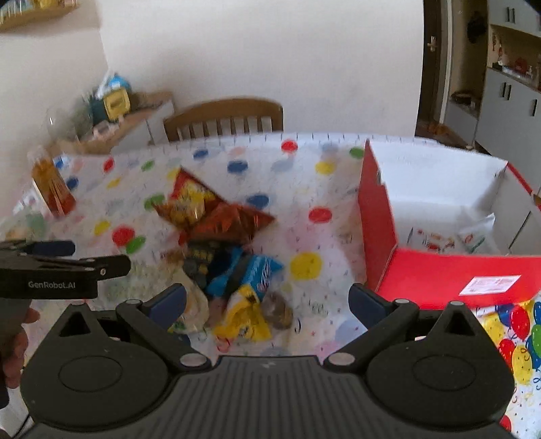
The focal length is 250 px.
### farther from camera: the blue packet @ <257, 270> or the wooden chair @ <224, 115>? Format: JSON
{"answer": "wooden chair"}

### From the camera, how far is the spot at pixel <436, 230> in centimetres? Format: JSON
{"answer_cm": 32.2}

### What distance separates the red-yellow chip bag @ <189, 202> from the camera in centimetres? Format: JSON
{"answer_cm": 34.1}

### For this image, determine the depth of the brown foil bag @ <233, 221>. Measure in centimetres. Format: JSON
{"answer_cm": 30.2}

### Need the farther of the yellow packet @ <243, 315> and the orange drink bottle @ <52, 189> from the camera. Format: JSON
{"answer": "orange drink bottle"}

### Let me check the distance from the orange drink bottle @ <52, 189> to the brown foil bag @ <233, 221>. Measure in centimetres. Format: JSON
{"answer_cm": 47.2}

### What distance is the spot at pixel <345, 205> from the camera at in centimetres? Format: JSON
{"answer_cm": 38.6}

